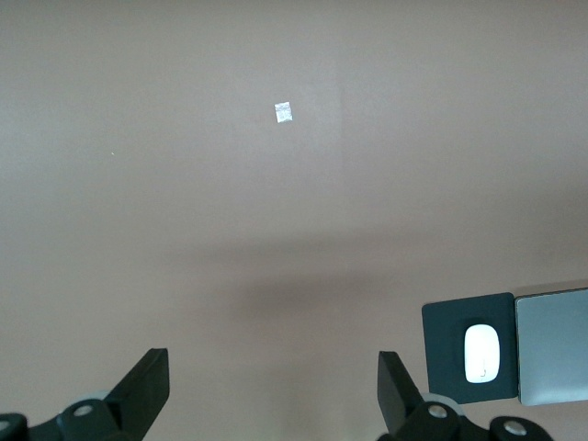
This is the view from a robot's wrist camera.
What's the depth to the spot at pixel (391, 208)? About 23.6 in.
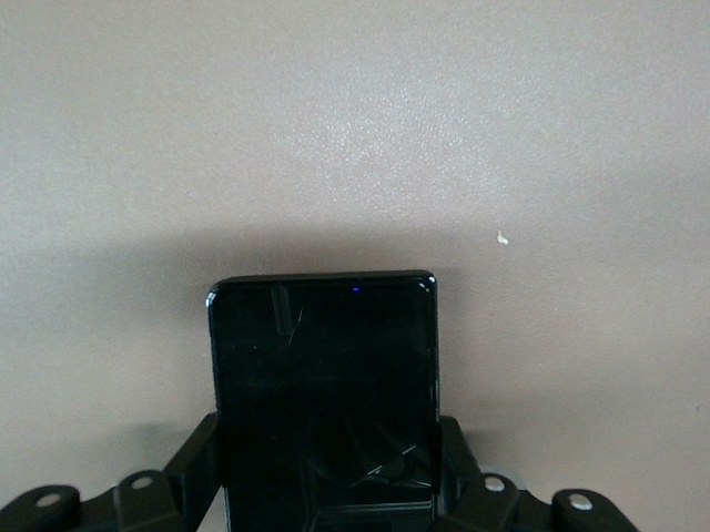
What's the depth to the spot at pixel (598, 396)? About 5.7 in.
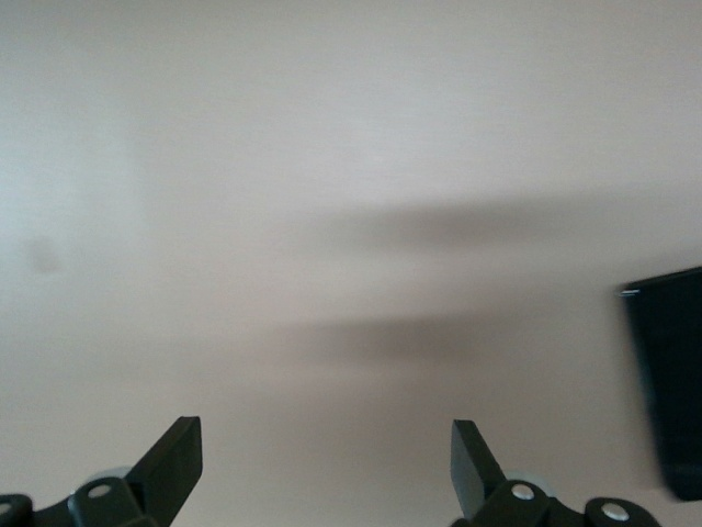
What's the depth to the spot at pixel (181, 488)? About 5.3 in.
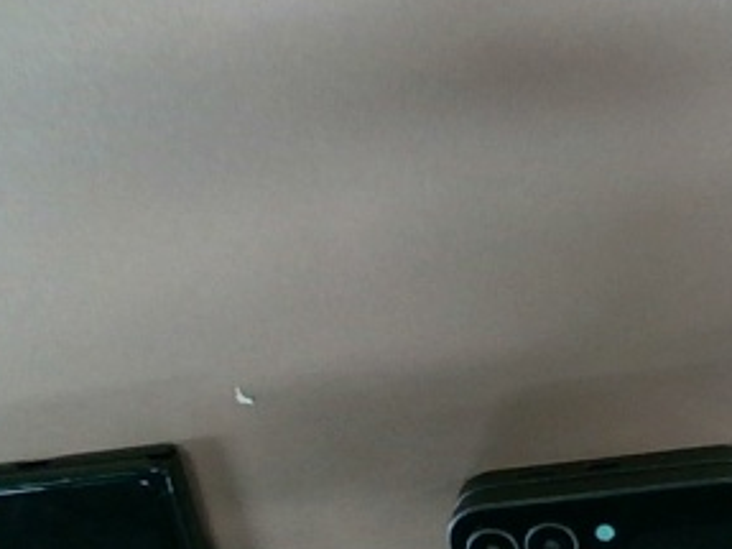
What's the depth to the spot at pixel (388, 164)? About 8.3 in.
